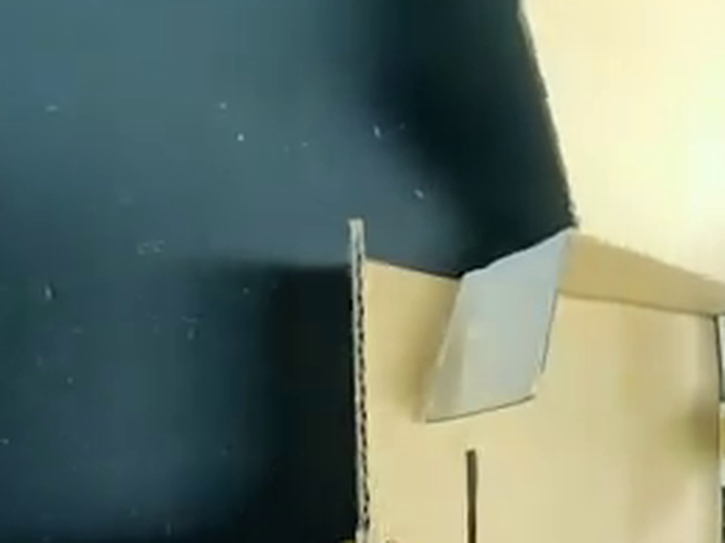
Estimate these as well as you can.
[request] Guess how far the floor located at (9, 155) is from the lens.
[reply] 9.9 cm or so.
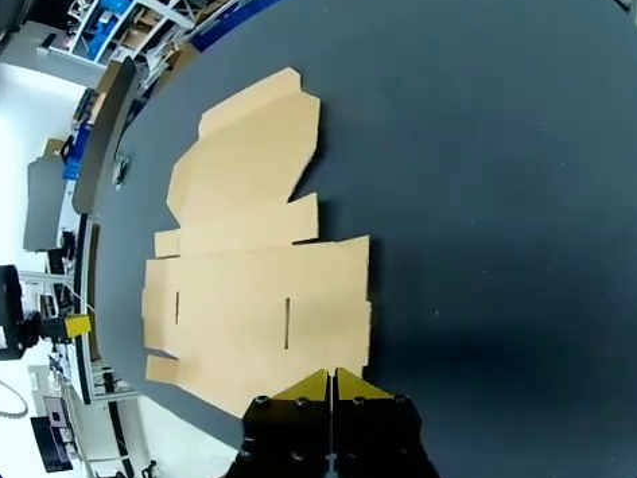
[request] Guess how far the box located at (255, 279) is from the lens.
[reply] 27.0 cm or so.
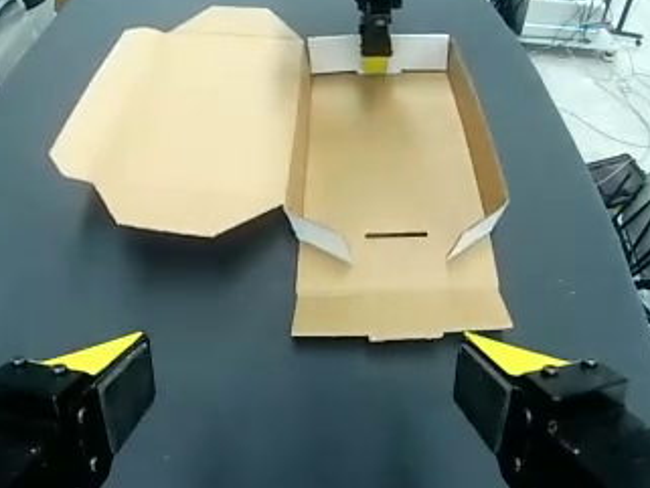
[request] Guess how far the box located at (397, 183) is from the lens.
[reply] 33.2 cm or so.
